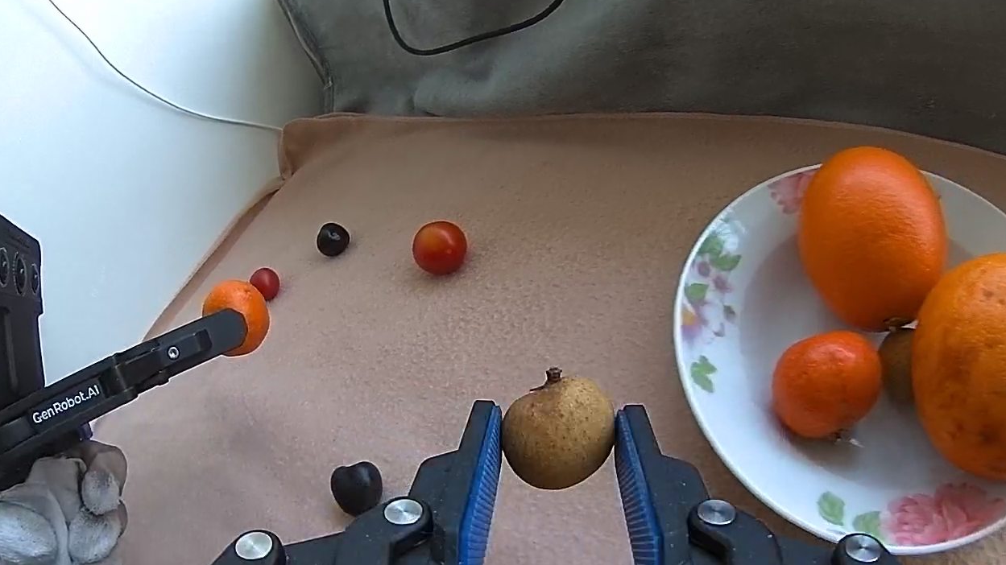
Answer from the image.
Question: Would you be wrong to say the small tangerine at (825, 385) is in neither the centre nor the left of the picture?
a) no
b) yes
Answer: a) no

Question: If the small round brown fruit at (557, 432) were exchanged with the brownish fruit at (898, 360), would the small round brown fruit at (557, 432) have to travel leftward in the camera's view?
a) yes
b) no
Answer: b) no

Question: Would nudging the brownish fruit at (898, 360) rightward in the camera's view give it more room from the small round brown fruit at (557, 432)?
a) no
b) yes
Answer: b) yes

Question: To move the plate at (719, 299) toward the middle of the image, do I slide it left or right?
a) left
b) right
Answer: a) left

